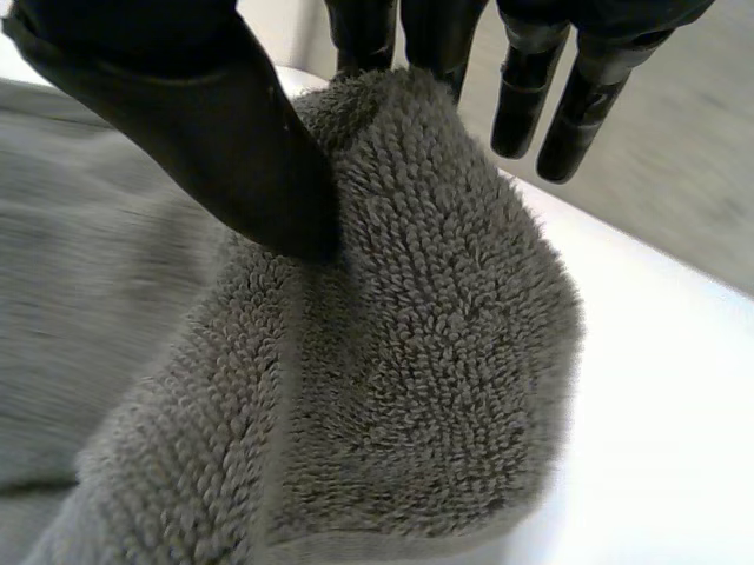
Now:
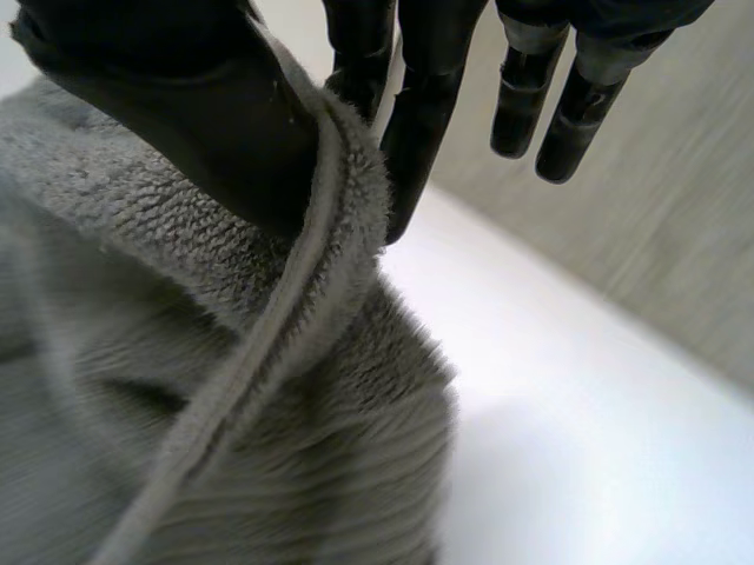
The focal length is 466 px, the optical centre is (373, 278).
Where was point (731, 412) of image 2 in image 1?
[665, 263]
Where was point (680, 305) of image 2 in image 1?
[614, 173]
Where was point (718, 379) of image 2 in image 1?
[652, 238]
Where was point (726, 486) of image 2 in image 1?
[661, 316]
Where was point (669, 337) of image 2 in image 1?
[607, 206]
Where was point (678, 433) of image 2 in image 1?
[617, 279]
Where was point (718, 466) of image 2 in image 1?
[654, 302]
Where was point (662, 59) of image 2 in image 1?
out of view
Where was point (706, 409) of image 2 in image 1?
[642, 261]
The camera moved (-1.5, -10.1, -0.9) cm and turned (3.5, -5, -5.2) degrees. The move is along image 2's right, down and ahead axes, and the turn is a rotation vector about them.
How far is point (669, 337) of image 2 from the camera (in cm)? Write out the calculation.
In image 1: (607, 206)
Lens distortion: small
Corrected for the turn = (607, 206) rotated by (-3.5, 5, 5.2) degrees = (663, 256)
Shift in y = 256 - 337 = -81 px
Pixels from centre = 256 - 278 = -22 px
Depth = (focal length · move down - pixels from centre · move ahead) / shift = (466 · (-10.1) - (-22) · (-0.9)) / (-81) = (-4706.6 - 19.8) / (-81) = -4726.4 / (-81) = 58.4 cm
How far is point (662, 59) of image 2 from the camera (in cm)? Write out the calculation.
In image 1: out of view, so can't triangulate
Estimated depth ≈ 55.9 cm
